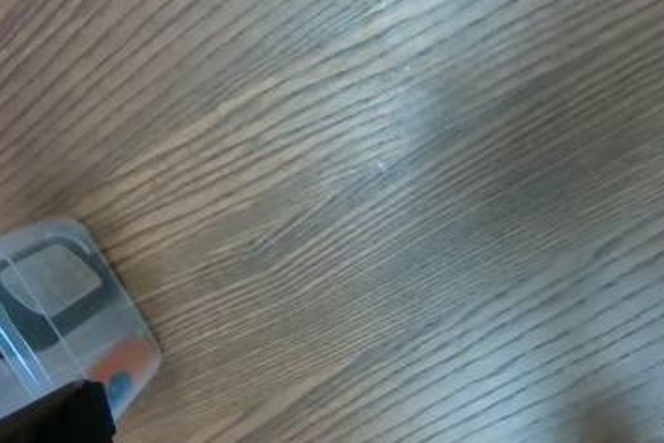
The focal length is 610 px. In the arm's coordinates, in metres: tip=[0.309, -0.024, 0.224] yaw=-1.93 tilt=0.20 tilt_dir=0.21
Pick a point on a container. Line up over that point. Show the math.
Container: pixel (28, 281)
Where the gripper would land: (440, 148)
Offset right in the image ~ -0.201 m
Offset up in the image ~ -0.060 m
Image right, in the arm's axes = (cos(yaw), sin(yaw)) = (cos(-1.93), sin(-1.93)) = (-0.352, -0.936)
Image up, in the arm's axes = (-sin(yaw), cos(yaw)) = (0.936, -0.352)
Move = offset right * image right + offset up * image up = -0.201 * (-0.352, -0.936) + (-0.060) * (0.936, -0.352) = (0.015, 0.209) m
Goal = tip + move = (0.309, -0.024) + (0.015, 0.209) = (0.324, 0.185) m
Distance to move = sqrt(0.015**2 + 0.209**2) = 0.210 m
Lined up before moving (within 0.02 m)? 0.210 >= 0.02, so no
